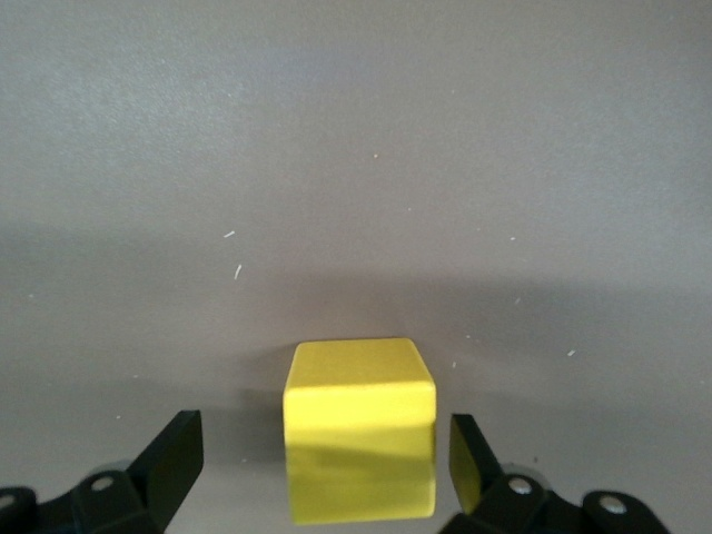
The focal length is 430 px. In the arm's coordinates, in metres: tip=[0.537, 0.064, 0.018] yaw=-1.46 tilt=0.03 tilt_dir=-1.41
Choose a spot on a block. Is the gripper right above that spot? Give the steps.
Block: pixel (358, 429)
Where the gripper would land: (330, 425)
Error right in the image: about 0.009 m
Error up in the image: about 0.011 m
Image right, in the arm's axes = (cos(yaw), sin(yaw)) = (cos(-1.46), sin(-1.46)) = (0.111, -0.994)
Image up, in the arm's axes = (-sin(yaw), cos(yaw)) = (0.994, 0.111)
Move = error right * image right + error up * image up = 0.009 * (0.111, -0.994) + 0.011 * (0.994, 0.111) = (0.012, -0.008) m
New position = tip + move = (0.537, 0.064) + (0.012, -0.008) = (0.549, 0.056) m
Length of the move = sqrt(0.012^2 + (-0.008)^2) = 0.014 m
Lined up (within 0.02 m)? 0.014 < 0.02, so yes
